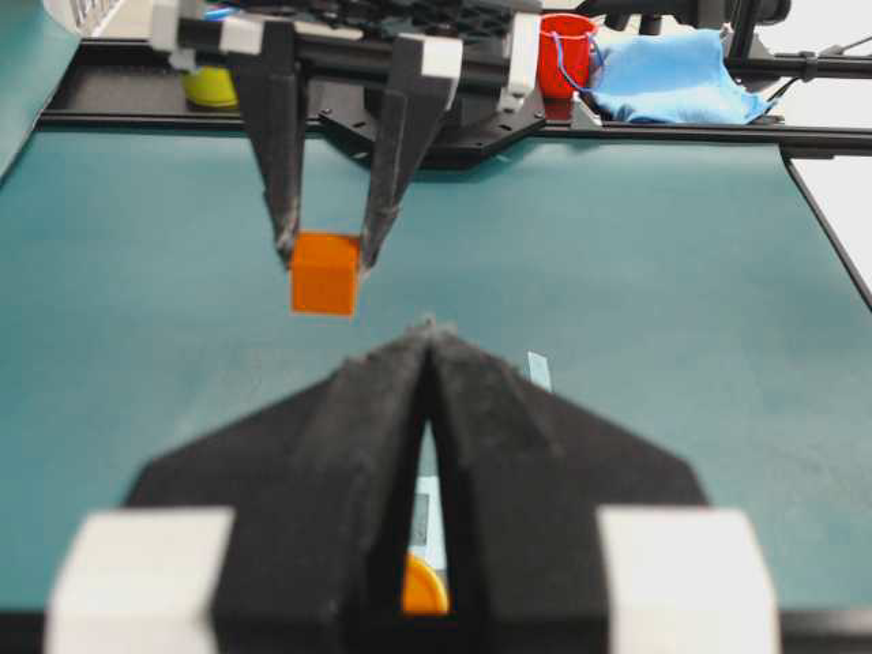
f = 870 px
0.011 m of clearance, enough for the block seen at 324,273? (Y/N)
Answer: N
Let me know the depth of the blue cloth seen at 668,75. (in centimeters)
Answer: around 87.7 cm
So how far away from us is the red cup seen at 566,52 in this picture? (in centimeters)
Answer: around 89.3 cm
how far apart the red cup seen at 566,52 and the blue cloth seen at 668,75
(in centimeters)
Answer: around 10.6 cm
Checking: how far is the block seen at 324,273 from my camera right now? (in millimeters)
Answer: around 277 mm
